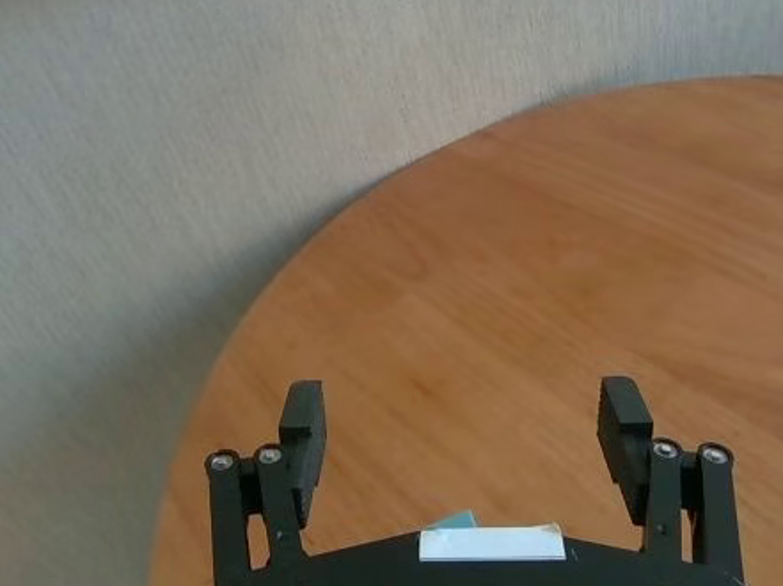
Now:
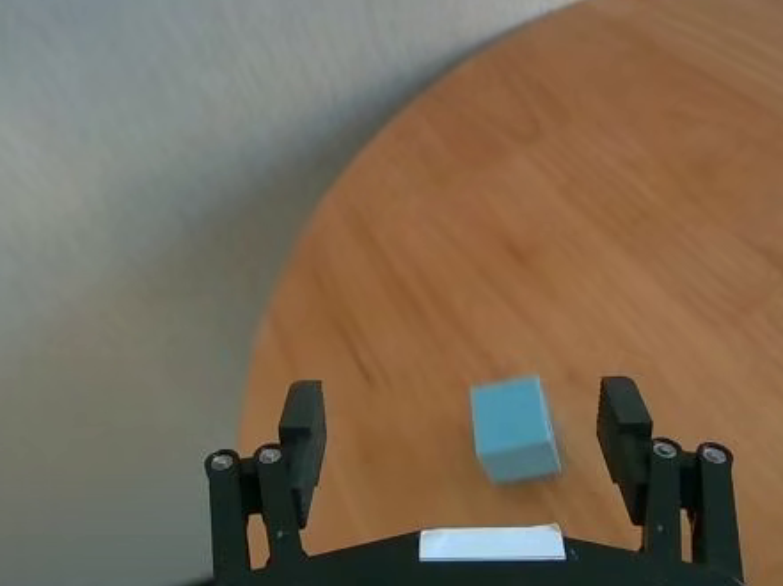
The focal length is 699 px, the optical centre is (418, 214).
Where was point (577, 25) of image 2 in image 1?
[446, 168]
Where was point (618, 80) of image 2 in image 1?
[492, 215]
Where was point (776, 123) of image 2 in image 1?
[637, 241]
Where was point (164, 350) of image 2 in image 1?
[25, 558]
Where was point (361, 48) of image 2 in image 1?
[242, 204]
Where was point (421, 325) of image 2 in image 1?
[339, 477]
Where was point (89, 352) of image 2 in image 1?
out of view
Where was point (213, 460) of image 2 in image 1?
on the gripper
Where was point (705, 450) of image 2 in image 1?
on the gripper
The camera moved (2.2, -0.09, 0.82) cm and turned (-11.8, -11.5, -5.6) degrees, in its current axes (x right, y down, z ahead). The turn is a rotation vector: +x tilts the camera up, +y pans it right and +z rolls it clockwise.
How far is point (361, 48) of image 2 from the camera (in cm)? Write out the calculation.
Match in image 1: (242, 204)
Lens distortion: small
Without the rotation = (242, 204) rotated by (11.8, 11.5, 5.6) degrees = (392, 49)
Disparity in x = 392 - 361 = 31 px
Pixels from centre = 392 - 418 = -26 px
Depth = (focal length * move right - pixels from centre * move ahead) / disparity = (699 * 2.2 - (-26) * 0.82) / 31 = (1537.8 - (-21.32)) / 31 = 1559.12 / 31 = 50.3 cm
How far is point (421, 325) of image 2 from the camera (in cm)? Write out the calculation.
Match in image 1: (339, 477)
Lens distortion: small
Without the rotation = (339, 477) rotated by (11.8, 11.5, 5.6) degrees = (463, 320)
Disparity in x = 463 - 421 = 42 px
Pixels from centre = 463 - 418 = 45 px
Depth = (focal length * move right - pixels from centre * move ahead) / disparity = (699 * 2.2 - 45 * 0.82) / 42 = (1537.8 - 36.9) / 42 = 1500.9 / 42 = 35.7 cm
